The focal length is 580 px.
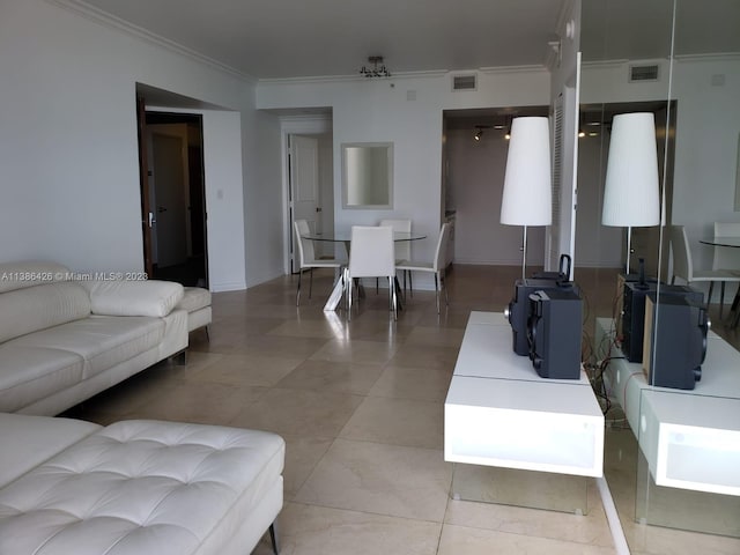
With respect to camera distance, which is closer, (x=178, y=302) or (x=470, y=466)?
(x=470, y=466)

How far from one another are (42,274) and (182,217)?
648cm

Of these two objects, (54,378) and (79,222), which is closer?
(54,378)

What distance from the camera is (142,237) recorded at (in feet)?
17.3

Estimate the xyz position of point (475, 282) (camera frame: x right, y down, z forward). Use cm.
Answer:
(139, 7, 764)

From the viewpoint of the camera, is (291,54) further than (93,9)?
Yes

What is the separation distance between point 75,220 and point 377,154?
3.84m

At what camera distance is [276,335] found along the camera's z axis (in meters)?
4.91

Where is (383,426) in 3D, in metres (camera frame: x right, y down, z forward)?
(0.07, 0.77, 3.00)

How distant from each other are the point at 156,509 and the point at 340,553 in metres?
0.73

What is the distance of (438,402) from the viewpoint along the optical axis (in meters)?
3.33

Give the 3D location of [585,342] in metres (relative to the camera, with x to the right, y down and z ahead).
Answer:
(0.99, 0.30, 2.68)

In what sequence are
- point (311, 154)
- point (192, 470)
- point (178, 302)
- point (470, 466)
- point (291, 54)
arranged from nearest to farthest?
point (192, 470)
point (470, 466)
point (178, 302)
point (291, 54)
point (311, 154)

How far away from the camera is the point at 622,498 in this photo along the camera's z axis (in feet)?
6.73

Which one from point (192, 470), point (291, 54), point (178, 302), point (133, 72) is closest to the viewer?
point (192, 470)

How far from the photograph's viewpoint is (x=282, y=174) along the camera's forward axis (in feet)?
27.0

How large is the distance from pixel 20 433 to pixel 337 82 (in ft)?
20.0

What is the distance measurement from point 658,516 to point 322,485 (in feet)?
4.20

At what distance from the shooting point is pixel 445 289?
693cm

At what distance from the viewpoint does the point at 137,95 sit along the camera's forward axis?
216 inches

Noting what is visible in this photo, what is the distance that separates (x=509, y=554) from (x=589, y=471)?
387mm

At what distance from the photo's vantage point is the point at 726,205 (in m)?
1.29

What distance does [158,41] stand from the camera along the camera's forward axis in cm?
528
